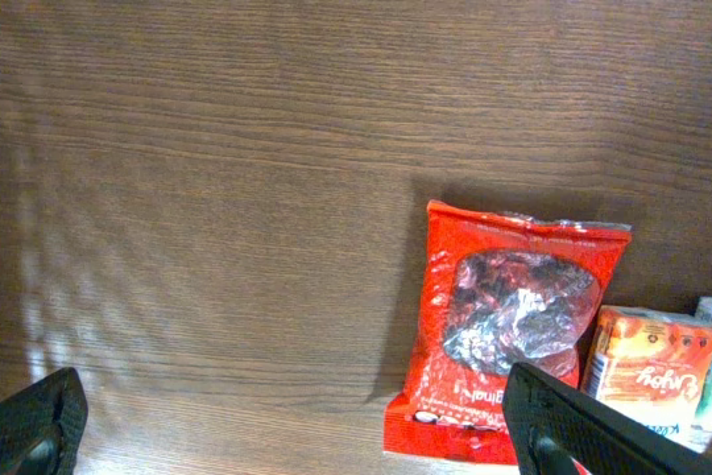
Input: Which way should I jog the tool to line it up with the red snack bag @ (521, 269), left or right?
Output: right
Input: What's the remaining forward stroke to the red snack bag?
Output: around 140 millimeters
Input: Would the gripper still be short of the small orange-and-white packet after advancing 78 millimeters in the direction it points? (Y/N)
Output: Y
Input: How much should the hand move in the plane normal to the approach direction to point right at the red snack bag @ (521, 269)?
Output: 127 millimeters to the right / 51 millimeters down
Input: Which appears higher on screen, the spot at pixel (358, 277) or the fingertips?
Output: the spot at pixel (358, 277)
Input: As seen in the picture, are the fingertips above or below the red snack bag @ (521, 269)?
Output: below
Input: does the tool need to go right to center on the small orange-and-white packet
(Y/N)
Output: Y
